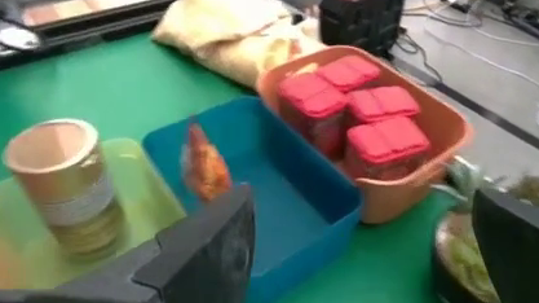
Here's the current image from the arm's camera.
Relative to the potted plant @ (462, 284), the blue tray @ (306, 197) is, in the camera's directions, 117 mm to the left, 44 mm up and 120 mm forward.
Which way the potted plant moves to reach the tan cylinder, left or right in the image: left.
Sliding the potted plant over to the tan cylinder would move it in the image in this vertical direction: up.
